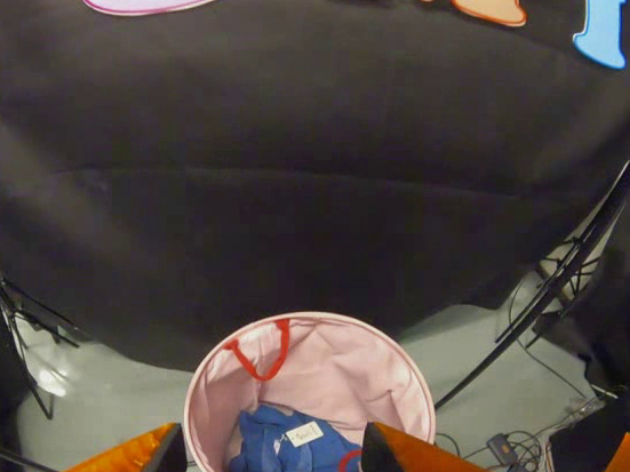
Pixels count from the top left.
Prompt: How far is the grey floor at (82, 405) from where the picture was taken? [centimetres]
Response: Approx. 81.4 centimetres.

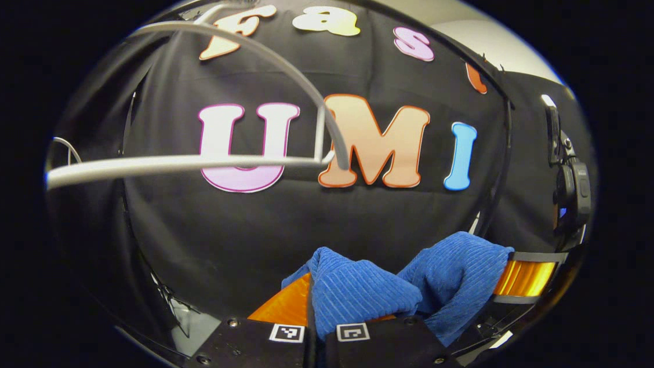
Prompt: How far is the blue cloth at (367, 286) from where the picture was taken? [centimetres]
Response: Approx. 9.8 centimetres.

